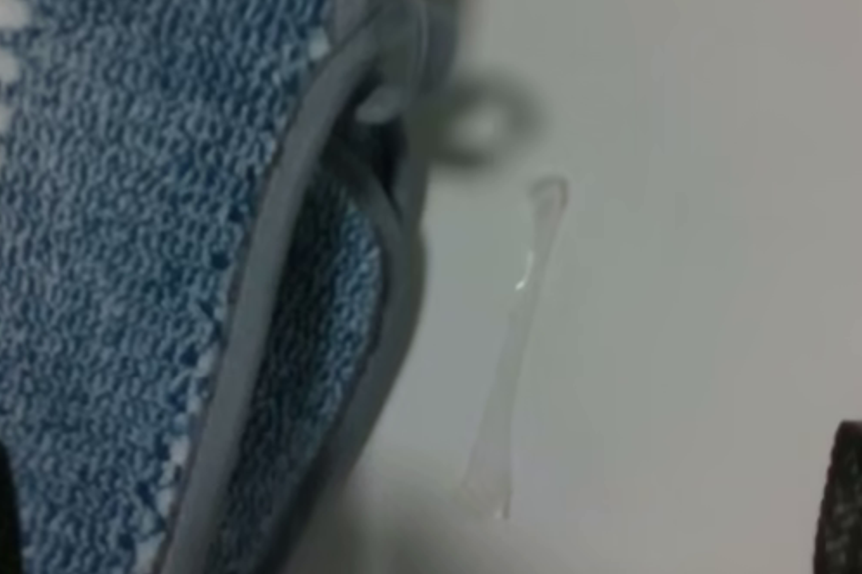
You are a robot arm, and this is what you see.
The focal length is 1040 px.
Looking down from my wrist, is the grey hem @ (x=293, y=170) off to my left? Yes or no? Yes.
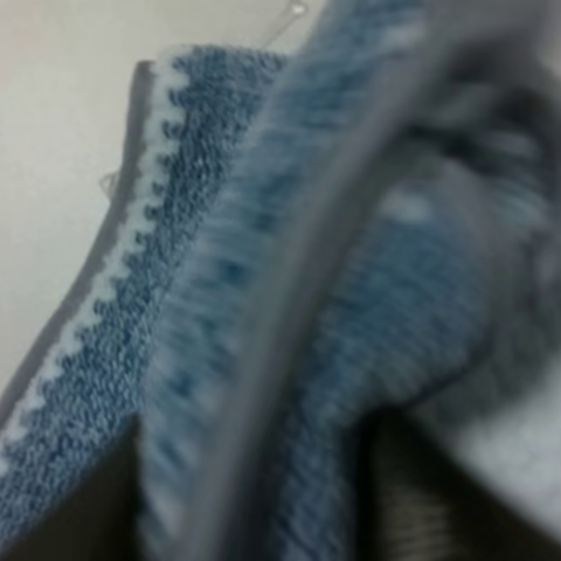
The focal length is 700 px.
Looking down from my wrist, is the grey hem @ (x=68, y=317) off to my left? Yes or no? Yes.
